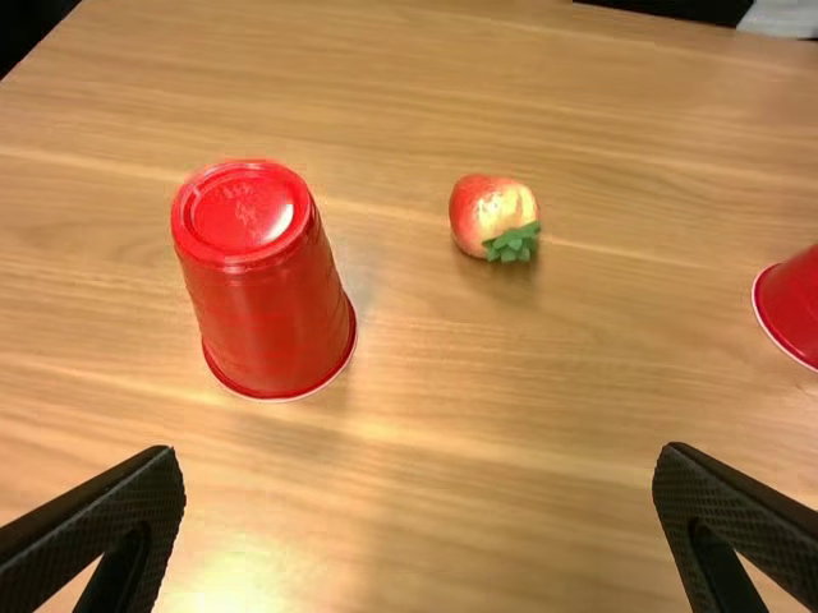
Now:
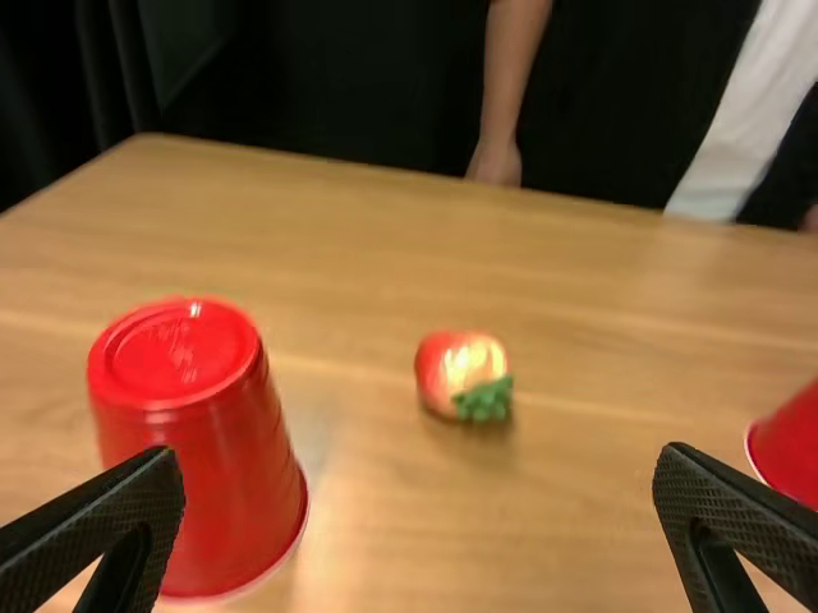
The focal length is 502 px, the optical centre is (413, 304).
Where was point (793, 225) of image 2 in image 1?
out of view
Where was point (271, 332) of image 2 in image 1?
[310, 175]
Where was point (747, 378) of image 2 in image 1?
[775, 224]
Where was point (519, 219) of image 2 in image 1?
[567, 40]
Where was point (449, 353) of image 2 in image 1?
[481, 200]
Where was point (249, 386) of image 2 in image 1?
[307, 242]
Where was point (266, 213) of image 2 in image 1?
[297, 39]
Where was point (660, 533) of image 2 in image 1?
[657, 362]
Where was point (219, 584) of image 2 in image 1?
[291, 389]
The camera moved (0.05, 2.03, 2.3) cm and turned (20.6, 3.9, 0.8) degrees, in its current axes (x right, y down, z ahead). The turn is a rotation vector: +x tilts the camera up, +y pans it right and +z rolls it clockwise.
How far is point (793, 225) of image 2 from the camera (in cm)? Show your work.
Match in image 1: out of view, so can't triangulate
Estimated depth ≈ 65.9 cm
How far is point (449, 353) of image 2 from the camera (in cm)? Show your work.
Match in image 1: (481, 200)
Lens distortion: small
Without the rotation = (481, 200) rotated by (-20.6, -3.9, -0.8) degrees = (445, 382)
Shift in y = 382 − 353 = 29 px
Pixels from centre = 382 − 304 = 78 px
Depth = (focal length × move down − pixels from centre × move ahead) ÷ shift = (502 × 2.03 − 78 × 2.3) ÷ 29 = (1019.06 − 179.4) ÷ 29 = 839.66 ÷ 29 = 29.0 cm
